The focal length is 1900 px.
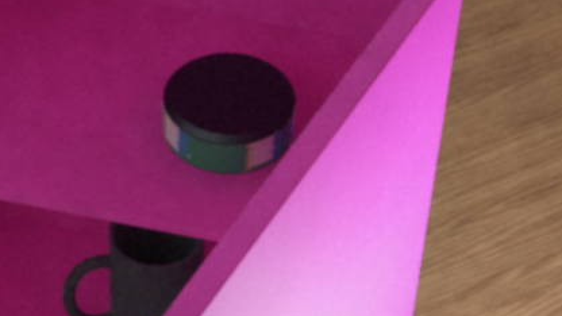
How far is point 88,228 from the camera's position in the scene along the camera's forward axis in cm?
150.7

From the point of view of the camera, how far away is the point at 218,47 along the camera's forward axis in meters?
1.296

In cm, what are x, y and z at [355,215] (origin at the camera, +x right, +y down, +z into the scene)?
(3.8, 2.9, 97.2)

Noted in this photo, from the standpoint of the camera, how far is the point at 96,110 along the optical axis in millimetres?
1247

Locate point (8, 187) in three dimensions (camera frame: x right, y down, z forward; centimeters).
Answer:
(-17.2, 1.8, 119.4)

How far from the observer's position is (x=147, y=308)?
53.95 inches

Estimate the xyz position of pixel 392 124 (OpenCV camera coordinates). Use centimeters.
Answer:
(5.6, -1.7, 97.1)

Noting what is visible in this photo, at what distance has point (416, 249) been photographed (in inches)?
44.42

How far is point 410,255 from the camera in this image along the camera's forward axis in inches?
44.05

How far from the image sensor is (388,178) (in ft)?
3.296

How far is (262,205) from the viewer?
849mm

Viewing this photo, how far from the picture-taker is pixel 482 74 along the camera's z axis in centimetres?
167.8
